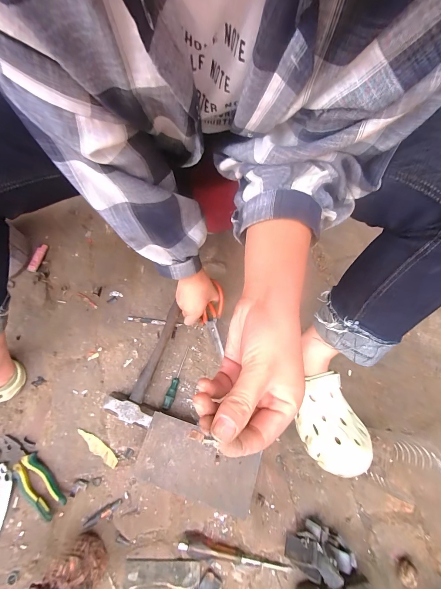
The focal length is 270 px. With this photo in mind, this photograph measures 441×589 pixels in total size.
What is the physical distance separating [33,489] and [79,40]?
67.5 centimetres

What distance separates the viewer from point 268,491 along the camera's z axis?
53.7 cm

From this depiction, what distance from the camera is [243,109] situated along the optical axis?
0.234 metres

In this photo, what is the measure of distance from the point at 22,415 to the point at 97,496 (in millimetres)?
226

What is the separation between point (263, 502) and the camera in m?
0.529

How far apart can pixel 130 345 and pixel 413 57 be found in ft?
2.069

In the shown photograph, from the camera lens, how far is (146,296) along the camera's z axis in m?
0.683

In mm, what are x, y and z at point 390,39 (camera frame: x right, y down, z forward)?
(102, -153, 164)

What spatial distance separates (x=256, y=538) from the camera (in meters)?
0.509

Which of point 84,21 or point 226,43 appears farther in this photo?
point 226,43

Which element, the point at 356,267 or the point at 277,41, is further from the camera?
the point at 356,267

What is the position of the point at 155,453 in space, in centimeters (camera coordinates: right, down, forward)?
(-12.2, 29.7, 51.1)

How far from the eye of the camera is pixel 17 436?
21.75 inches

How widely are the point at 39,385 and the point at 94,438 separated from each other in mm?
170

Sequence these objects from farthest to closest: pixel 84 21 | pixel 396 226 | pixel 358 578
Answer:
pixel 358 578 > pixel 396 226 > pixel 84 21

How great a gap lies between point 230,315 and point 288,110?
1.640 feet

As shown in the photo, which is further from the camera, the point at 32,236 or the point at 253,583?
the point at 32,236

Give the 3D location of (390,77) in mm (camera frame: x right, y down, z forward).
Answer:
(111, -142, 179)

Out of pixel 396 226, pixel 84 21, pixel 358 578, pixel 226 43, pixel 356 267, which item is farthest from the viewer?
pixel 358 578

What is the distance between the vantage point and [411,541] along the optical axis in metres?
0.510

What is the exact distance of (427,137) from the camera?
0.280 metres

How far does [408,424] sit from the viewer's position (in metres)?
0.583
